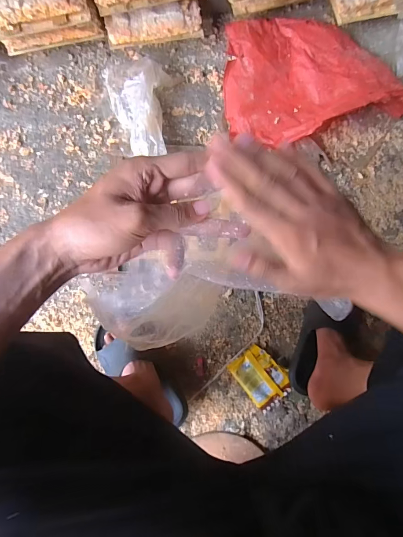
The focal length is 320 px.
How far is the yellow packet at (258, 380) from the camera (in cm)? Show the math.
Edge pixels: (247, 348), (282, 396)
Actual size ≈ 14.1 cm
Apparent size = √((282 − 247)² + (396 − 348)²) = 59 px
Depth = focal length × actual size / apparent size = 320 × 14.1 / 59 = 76.5 cm
